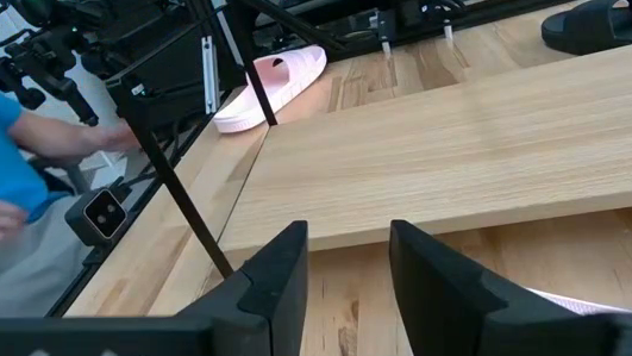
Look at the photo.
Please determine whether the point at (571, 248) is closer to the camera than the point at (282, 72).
Yes.

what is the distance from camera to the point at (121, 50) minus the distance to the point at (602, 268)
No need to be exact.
22in.

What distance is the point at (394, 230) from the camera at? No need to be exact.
4in.

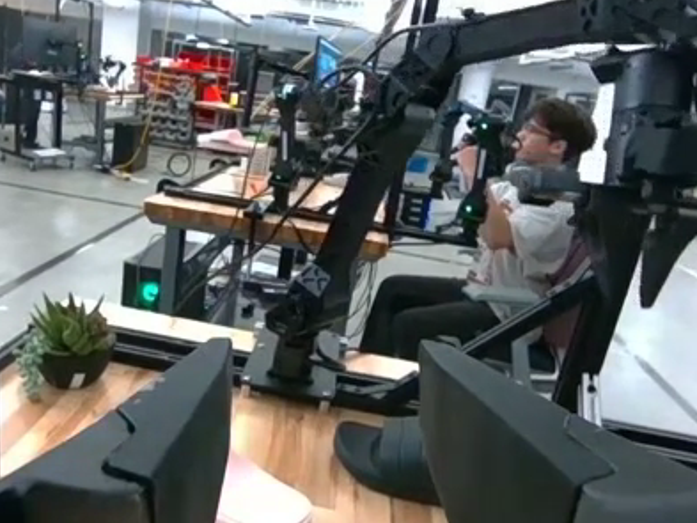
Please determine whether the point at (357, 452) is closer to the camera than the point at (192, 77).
Yes.

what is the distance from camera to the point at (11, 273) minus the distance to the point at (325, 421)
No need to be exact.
96in.

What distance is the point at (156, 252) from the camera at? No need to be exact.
89in.

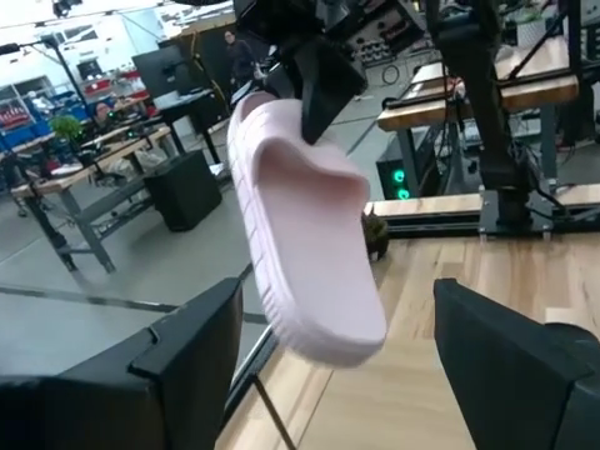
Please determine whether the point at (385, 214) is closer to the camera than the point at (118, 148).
Yes.

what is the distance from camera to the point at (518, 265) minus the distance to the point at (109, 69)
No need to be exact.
-158in.

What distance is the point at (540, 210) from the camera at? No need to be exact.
30in.

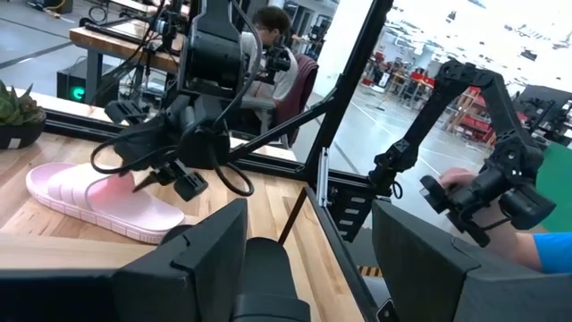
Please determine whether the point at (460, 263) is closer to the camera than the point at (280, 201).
Yes.

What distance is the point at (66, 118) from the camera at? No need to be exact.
26in.

